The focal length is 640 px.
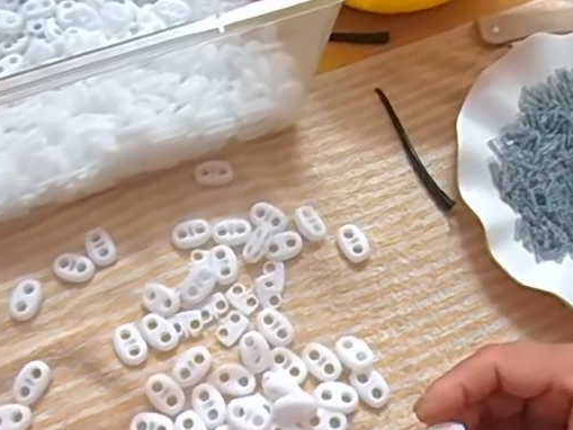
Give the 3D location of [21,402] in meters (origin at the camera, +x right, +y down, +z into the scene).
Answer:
(-0.134, 0.095, 0.321)

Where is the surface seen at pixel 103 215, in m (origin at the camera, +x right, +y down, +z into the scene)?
(-0.107, 0.000, 0.369)

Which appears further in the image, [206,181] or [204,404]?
[206,181]

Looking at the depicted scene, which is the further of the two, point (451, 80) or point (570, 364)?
point (451, 80)

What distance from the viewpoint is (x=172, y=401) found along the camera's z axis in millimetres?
323

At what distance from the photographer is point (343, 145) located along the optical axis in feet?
1.286

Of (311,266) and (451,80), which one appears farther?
(451,80)

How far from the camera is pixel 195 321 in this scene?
13.44 inches

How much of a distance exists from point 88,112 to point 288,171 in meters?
0.120

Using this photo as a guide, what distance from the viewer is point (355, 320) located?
1.147 feet

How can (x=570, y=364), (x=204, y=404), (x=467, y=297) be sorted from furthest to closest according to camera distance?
(x=467, y=297) > (x=204, y=404) > (x=570, y=364)

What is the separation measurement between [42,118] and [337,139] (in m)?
0.174

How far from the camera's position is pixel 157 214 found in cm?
36.9

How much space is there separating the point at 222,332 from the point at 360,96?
172mm

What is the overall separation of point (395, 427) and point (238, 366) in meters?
0.086

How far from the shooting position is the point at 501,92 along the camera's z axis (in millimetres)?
388

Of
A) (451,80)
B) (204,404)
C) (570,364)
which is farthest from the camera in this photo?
(451,80)

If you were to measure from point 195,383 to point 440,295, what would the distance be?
14.2 cm

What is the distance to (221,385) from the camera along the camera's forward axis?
327mm

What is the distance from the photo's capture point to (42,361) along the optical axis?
32.8cm

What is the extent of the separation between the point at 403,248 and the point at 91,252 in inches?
6.90

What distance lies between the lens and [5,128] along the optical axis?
0.377m

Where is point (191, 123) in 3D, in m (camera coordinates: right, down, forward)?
(-0.051, -0.049, 0.344)
